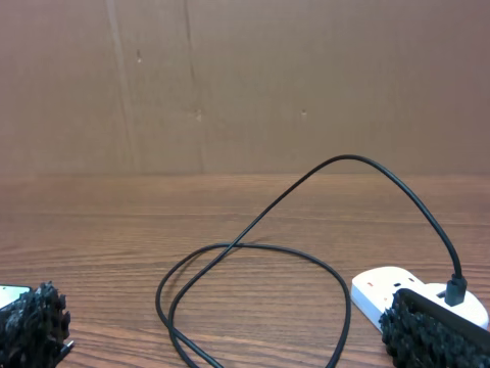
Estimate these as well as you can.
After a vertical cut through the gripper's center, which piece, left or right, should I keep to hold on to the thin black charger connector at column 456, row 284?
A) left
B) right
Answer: B
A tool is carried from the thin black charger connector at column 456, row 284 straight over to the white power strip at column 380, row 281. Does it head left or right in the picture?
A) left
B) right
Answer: A
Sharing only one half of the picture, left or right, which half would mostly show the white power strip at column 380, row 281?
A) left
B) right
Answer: B
